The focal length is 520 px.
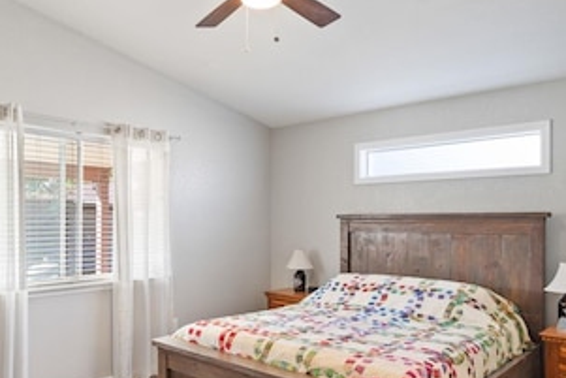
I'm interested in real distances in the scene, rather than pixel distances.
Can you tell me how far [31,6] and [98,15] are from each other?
508mm

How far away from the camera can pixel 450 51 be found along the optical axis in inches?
152

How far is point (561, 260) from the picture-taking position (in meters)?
4.06

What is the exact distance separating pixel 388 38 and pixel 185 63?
1688 mm

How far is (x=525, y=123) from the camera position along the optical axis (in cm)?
429

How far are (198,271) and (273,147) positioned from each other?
1.71 m

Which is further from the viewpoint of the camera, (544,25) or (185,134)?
(185,134)

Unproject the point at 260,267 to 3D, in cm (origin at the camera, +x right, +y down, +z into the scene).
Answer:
(-28, 89, 570)

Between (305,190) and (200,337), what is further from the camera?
(305,190)

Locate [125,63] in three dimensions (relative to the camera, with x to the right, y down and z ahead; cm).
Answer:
(-137, -106, 440)

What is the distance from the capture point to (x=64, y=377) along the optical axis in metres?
3.80

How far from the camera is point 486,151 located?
4.52 meters

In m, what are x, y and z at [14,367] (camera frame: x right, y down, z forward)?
(-1.92, 1.27, 3.40)

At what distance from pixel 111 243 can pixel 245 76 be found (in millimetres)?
1850

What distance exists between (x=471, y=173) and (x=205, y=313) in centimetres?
271

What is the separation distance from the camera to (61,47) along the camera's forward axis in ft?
12.9

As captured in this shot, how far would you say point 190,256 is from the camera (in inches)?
193

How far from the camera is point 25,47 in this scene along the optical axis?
3.72 meters

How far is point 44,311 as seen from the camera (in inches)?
147

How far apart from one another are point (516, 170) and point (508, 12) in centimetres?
140

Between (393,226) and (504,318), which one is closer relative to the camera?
(504,318)

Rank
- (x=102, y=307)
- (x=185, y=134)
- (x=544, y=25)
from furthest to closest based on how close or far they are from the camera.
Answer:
(x=185, y=134)
(x=102, y=307)
(x=544, y=25)

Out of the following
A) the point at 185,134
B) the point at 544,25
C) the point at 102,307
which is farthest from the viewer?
the point at 185,134
